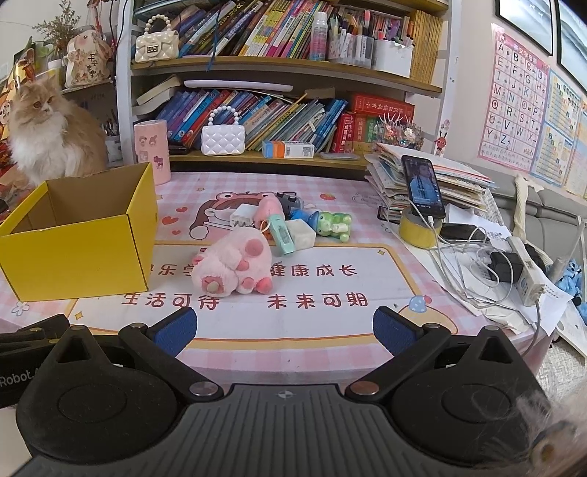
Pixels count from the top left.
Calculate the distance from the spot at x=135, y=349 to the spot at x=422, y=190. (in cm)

55.5 cm.

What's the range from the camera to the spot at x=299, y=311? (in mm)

337 mm.

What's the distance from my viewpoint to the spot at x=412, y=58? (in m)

0.606 m.

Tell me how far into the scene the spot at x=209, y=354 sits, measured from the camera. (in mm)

273 mm.

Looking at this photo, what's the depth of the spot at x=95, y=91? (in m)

0.795 m.

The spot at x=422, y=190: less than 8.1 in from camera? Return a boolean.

False

